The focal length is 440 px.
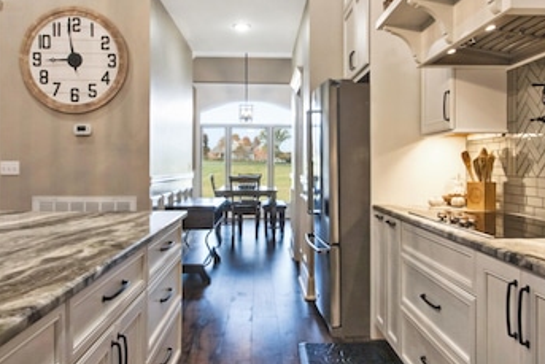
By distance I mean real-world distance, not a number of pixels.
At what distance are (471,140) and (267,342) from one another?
6.01 feet

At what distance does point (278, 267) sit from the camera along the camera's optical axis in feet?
15.9

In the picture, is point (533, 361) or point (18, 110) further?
point (18, 110)

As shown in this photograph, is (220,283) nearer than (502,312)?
No

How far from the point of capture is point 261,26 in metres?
5.33

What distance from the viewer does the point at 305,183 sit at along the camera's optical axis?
13.7 ft

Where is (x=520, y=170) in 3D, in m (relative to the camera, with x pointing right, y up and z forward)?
(1.30, 0.06, 2.24)

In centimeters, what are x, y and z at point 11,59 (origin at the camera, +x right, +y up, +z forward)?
(-212, 100, 365)

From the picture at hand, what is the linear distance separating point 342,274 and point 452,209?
88 cm

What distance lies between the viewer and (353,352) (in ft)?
8.72

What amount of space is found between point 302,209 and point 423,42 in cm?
248

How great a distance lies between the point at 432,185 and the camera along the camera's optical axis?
2.79 metres

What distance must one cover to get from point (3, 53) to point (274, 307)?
3008 mm

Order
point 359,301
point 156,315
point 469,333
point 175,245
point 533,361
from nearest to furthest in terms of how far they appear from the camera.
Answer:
point 533,361 → point 469,333 → point 156,315 → point 175,245 → point 359,301

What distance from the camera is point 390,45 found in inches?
109

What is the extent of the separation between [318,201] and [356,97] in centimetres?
82

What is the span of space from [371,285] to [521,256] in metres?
1.71

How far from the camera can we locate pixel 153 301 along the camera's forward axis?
182 centimetres

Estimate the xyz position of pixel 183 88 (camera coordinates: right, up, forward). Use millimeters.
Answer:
(-1169, 1248, 5846)

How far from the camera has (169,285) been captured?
7.06 ft

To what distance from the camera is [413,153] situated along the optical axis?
280 cm

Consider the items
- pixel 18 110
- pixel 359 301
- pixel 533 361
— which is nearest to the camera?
pixel 533 361

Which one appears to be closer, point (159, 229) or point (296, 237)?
point (159, 229)
